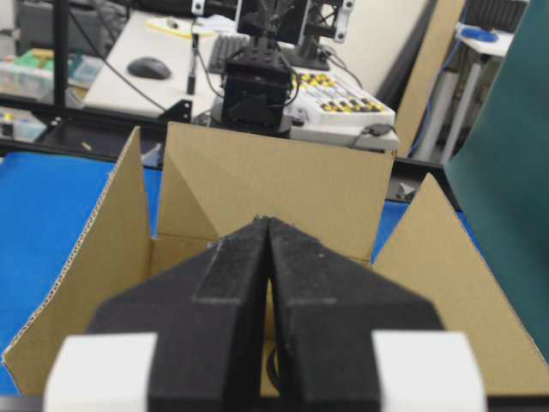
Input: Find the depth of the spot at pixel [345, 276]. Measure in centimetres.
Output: 10.8 centimetres or so.
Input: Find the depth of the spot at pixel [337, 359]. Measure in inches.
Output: That's 3.2 inches.
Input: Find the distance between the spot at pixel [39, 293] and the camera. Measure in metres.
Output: About 0.530 metres.
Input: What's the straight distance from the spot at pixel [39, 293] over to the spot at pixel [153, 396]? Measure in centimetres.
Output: ~49.9 centimetres
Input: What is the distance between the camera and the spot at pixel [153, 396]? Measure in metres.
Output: I'd estimate 0.078 metres.
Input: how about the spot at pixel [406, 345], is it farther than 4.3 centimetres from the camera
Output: yes
